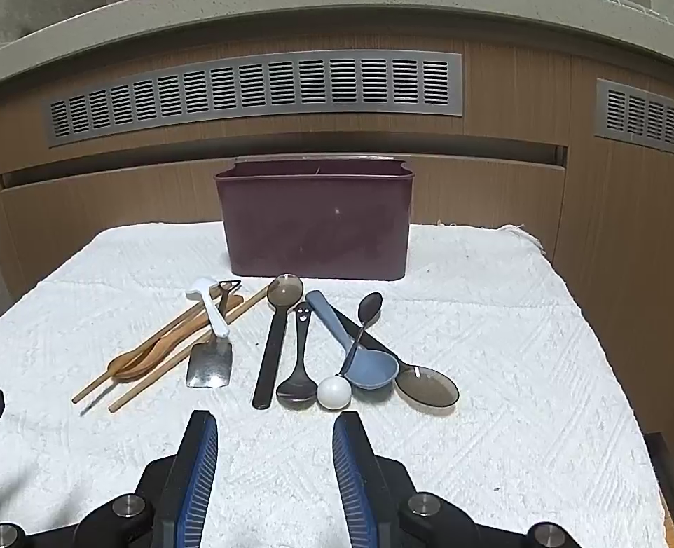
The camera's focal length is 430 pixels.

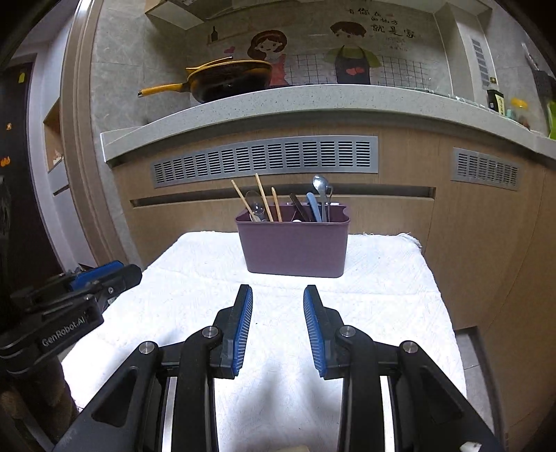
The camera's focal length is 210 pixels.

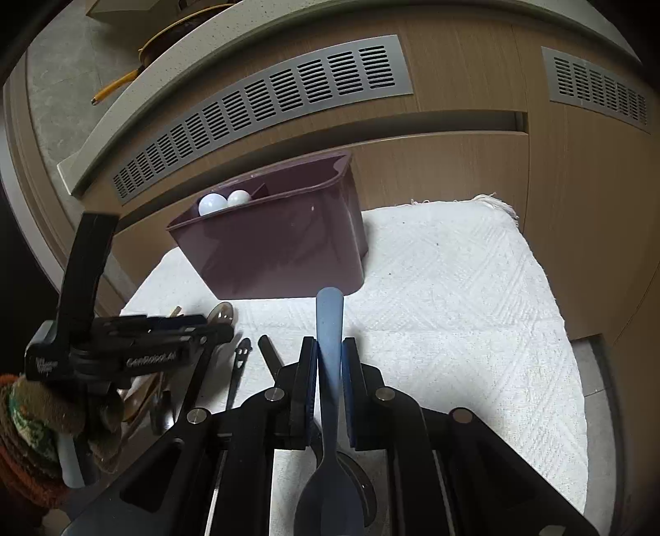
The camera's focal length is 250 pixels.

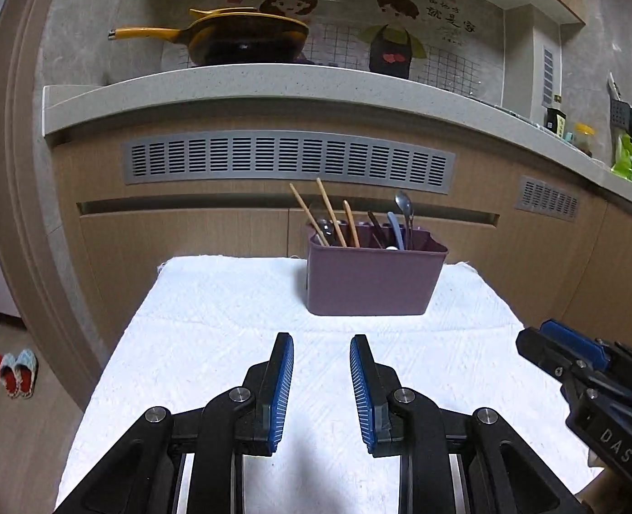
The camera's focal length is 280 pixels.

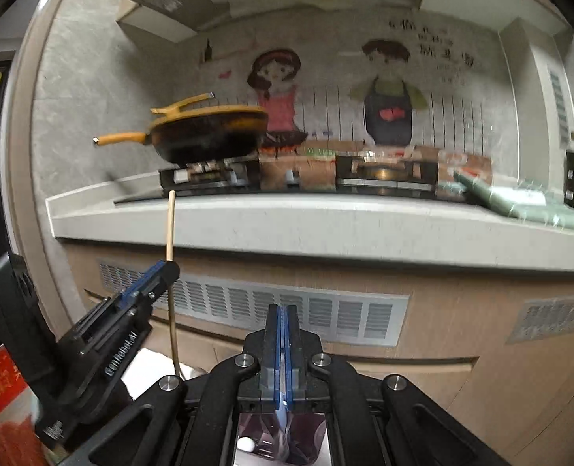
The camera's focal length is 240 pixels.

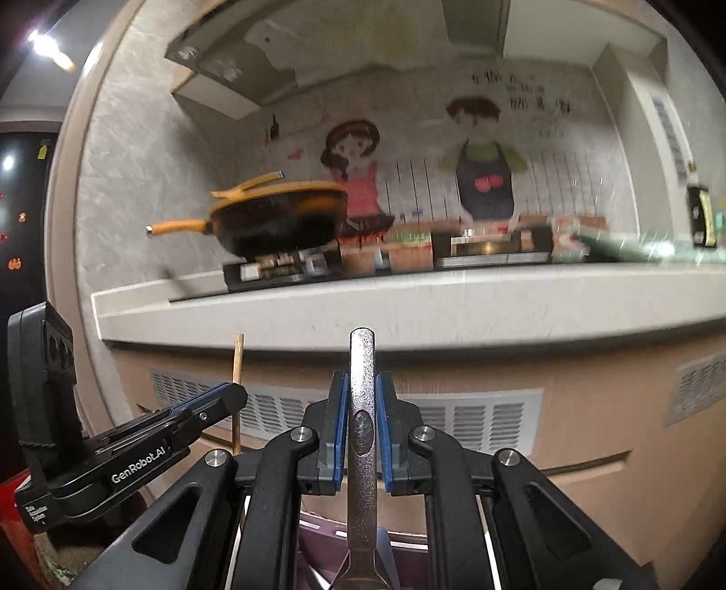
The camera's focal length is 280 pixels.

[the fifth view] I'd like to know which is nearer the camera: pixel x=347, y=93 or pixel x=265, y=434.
Pixel x=265, y=434
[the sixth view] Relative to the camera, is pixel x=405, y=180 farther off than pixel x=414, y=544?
Yep
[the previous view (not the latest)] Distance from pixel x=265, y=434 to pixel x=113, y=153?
About 33.3 inches
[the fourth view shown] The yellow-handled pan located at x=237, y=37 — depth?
About 17.6 inches
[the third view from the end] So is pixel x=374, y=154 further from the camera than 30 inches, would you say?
Nope
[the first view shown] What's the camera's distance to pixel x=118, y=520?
About 2.5 inches
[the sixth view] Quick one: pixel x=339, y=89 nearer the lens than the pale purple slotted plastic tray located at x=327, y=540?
Nope
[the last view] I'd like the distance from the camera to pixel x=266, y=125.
About 32.7 inches
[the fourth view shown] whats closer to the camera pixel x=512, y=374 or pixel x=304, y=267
Pixel x=512, y=374
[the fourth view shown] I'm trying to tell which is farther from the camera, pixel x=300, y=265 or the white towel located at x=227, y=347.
Pixel x=300, y=265
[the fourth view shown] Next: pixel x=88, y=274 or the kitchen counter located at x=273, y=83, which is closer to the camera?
The kitchen counter located at x=273, y=83
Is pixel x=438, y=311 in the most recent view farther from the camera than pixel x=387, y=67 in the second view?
Nope
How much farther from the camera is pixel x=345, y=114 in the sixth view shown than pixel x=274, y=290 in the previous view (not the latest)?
17.4 inches
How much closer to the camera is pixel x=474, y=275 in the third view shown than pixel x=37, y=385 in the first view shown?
3.1 inches
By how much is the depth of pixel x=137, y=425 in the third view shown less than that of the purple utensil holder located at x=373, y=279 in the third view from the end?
7.3 inches
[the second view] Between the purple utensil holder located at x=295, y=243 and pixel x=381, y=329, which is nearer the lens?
Pixel x=381, y=329
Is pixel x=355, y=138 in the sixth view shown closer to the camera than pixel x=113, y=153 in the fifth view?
Nope
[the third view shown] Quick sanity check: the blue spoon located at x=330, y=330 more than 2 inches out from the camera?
Yep
